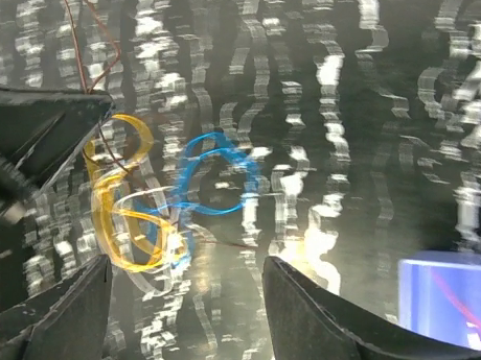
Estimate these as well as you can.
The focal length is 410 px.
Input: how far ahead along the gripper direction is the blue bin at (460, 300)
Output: 6.5cm
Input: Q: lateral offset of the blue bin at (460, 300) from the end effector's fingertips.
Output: right 20.9cm
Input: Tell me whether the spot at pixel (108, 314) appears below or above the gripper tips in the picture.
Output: below
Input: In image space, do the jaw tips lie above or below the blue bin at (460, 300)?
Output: above
